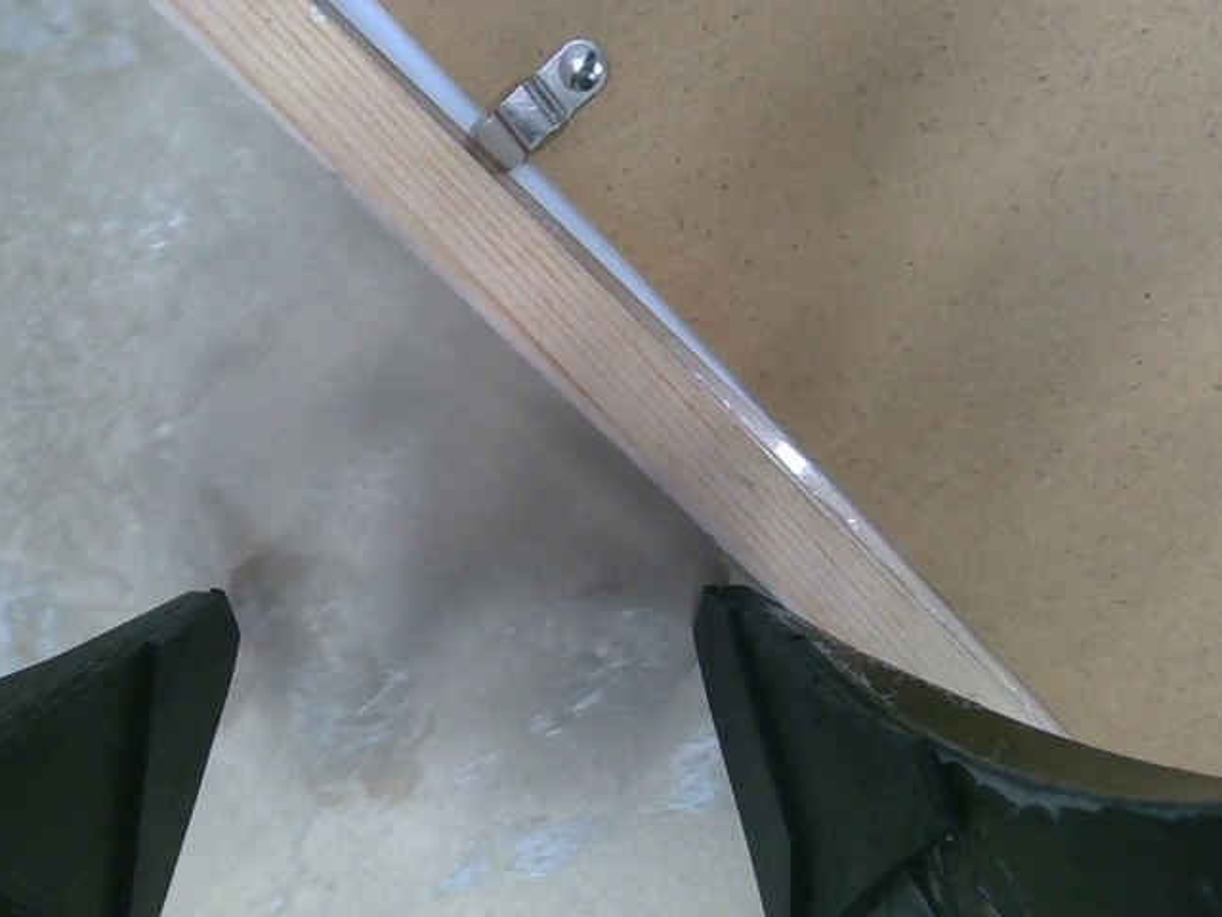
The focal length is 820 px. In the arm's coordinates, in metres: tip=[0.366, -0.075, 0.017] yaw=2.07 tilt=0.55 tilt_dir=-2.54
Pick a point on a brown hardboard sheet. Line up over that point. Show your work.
Brown hardboard sheet: at (953, 201)
Where the gripper would land: (472, 593)
Offset right in the image ≈ 0.076 m
Offset up in the image ≈ 0.070 m
Image right, in the arm's axes = (cos(yaw), sin(yaw)) = (cos(2.07), sin(2.07)) = (-0.479, 0.878)
Image up, in the arm's axes = (-sin(yaw), cos(yaw)) = (-0.878, -0.479)
Move = offset right * image right + offset up * image up = 0.076 * (-0.479, 0.878) + 0.070 * (-0.878, -0.479) = (-0.098, 0.033) m
New position = tip + move = (0.366, -0.075) + (-0.098, 0.033) = (0.268, -0.042) m
Length of the move = sqrt((-0.098)^2 + 0.033^2) = 0.103 m
Lined up before the move (within 0.02 m)? 0.103 >= 0.02, so no
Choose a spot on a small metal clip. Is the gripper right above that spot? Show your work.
Small metal clip: at (552, 94)
Where the gripper would land: (472, 593)
Offset right in the image ≈ 0.013 m
Offset up in the image ≈ 0.085 m
Image right, in the arm's axes = (cos(yaw), sin(yaw)) = (cos(2.07), sin(2.07)) = (-0.479, 0.878)
Image up, in the arm's axes = (-sin(yaw), cos(yaw)) = (-0.878, -0.479)
Move = offset right * image right + offset up * image up = 0.013 * (-0.479, 0.878) + 0.085 * (-0.878, -0.479) = (-0.081, -0.029) m
New position = tip + move = (0.366, -0.075) + (-0.081, -0.029) = (0.285, -0.104) m
Length of the move = sqrt((-0.081)^2 + (-0.029)^2) = 0.086 m
Lined up (within 0.02 m)? 0.086 >= 0.02, so no
